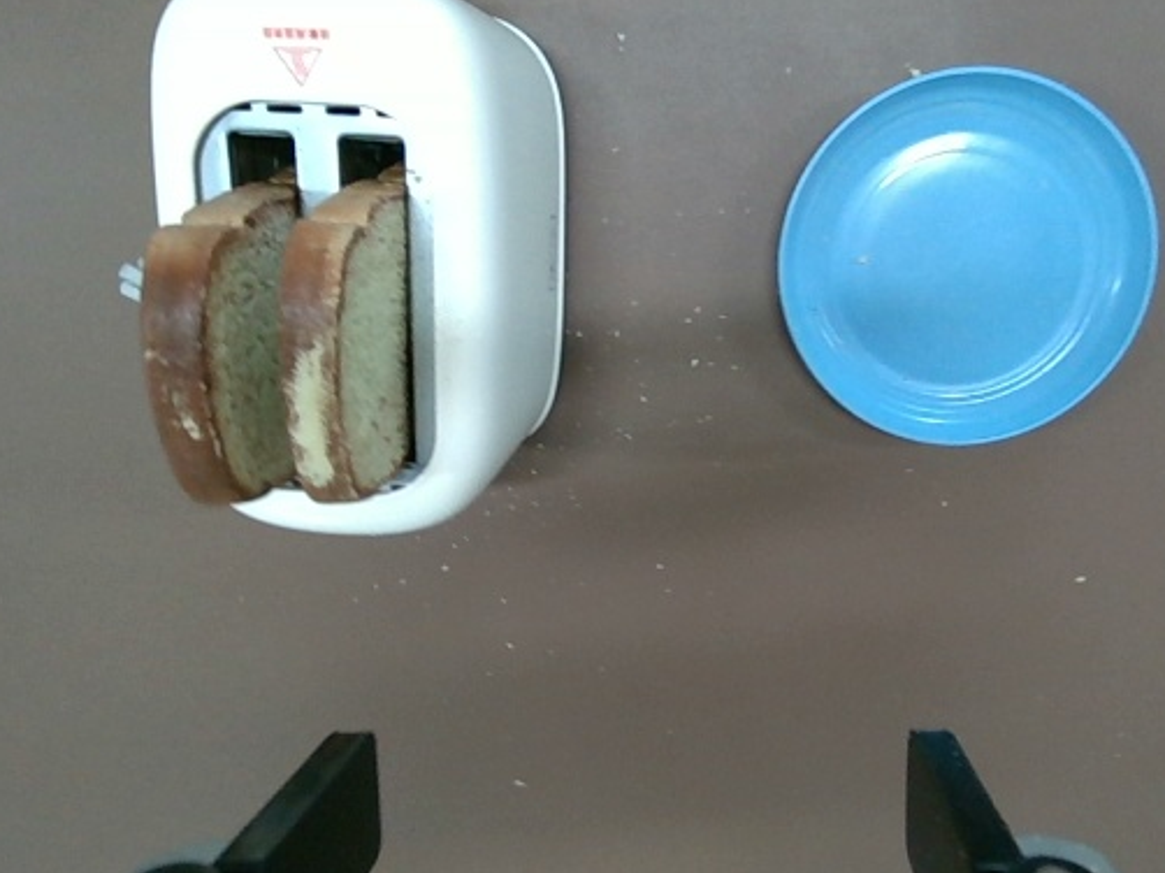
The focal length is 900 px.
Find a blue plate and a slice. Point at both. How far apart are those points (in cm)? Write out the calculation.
Blue plate: pixel (968, 261), depth ≈ 48.9 cm
Slice: pixel (212, 270), depth ≈ 28.0 cm
Gap in the image plane ≈ 30.1 cm
Depth gap = 48.9 - 28.0 = 20.9 cm
Distance = √(gap in the image plane² + depth gap²) = √(30.1² + 20.9²) = 36.6 cm
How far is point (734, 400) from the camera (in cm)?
51.9
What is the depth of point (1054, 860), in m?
0.111
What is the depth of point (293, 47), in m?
0.319
